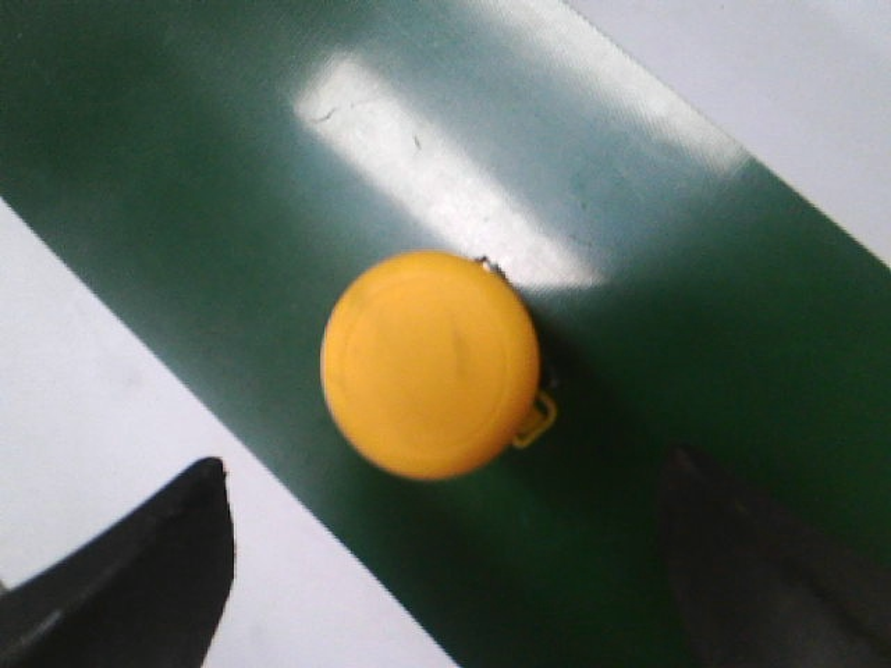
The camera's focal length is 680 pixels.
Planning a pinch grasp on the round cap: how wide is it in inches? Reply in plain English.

Just about 1.7 inches.

